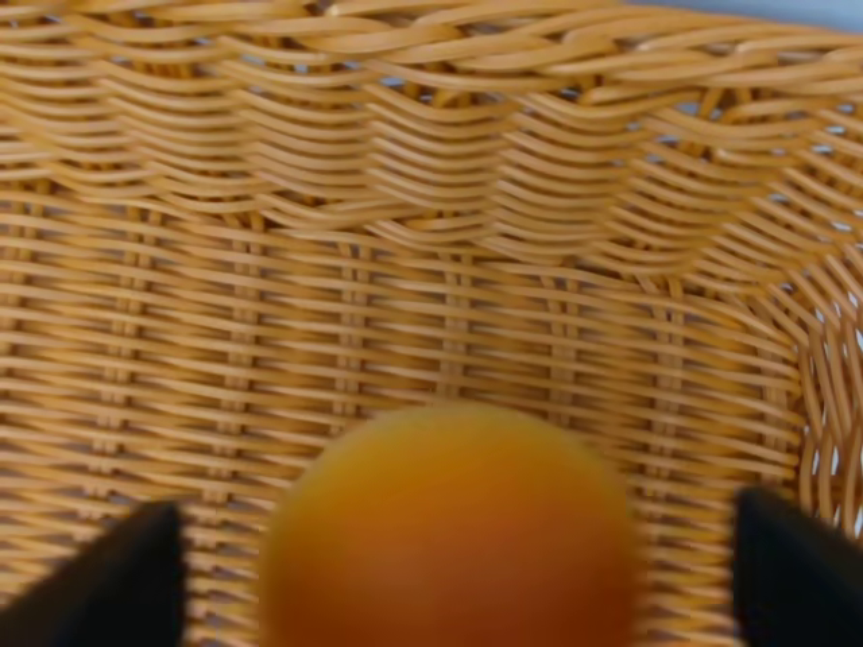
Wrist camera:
Q1. left/right distance from the fingertips to the tan basket at (291, 219)
Measure in centimeters.
A1. Left: 3.5 centimetres.

Q2. Teleop question: on the wrist feed, do I drive up or down to aim at the tan basket at (291, 219)?
A2. Up.

Q3. Determine if the end effector, advanced 4 centimetres along its pointing direction, would still be short of the tan basket at (291, 219).
A3. Yes.

